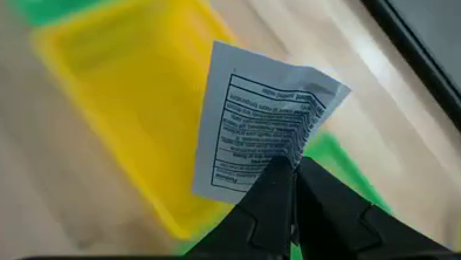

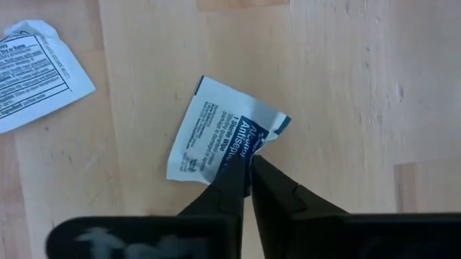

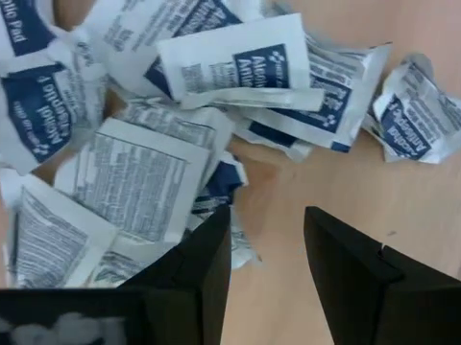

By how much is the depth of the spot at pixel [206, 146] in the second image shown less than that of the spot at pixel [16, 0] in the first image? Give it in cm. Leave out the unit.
19.1

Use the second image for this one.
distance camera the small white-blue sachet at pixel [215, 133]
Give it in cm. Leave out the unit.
10.6

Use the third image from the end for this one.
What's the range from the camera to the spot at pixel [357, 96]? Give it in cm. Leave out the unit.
36.7

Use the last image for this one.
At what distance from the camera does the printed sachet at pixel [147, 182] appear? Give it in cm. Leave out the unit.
11.2

